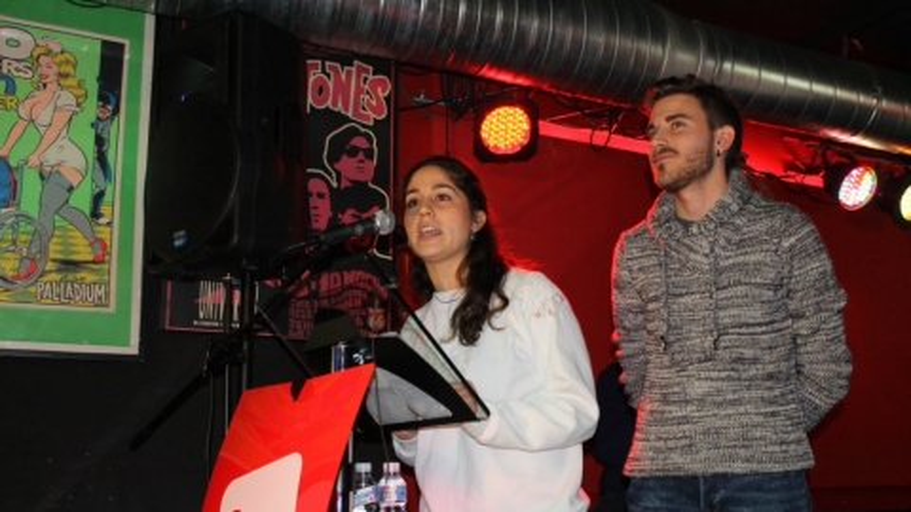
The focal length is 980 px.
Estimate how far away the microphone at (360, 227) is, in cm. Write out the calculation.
Opposite edges: (318, 243), (395, 215)
Physical size parallel to the image plane ≈ 16.9 cm
Apparent size = √((395 − 318)² + (243 − 215)²) = 82 px
Depth = focal length × physical size / apparent size = 980 × 16.9 / 82 = 202.0 cm
